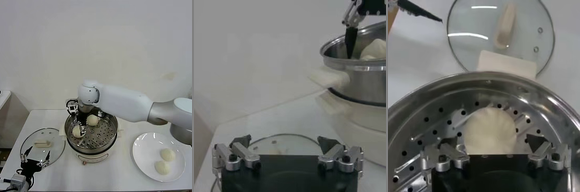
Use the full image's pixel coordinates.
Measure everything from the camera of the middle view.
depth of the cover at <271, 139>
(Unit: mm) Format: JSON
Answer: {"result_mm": 502}
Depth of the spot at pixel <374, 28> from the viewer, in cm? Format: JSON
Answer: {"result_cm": 42.9}
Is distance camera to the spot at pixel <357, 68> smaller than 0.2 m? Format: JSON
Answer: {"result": false}
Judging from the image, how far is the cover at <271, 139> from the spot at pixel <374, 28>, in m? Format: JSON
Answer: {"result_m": 0.395}
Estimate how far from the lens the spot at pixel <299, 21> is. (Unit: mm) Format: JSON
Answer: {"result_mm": 575}
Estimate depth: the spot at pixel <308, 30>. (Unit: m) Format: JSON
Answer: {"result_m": 0.591}
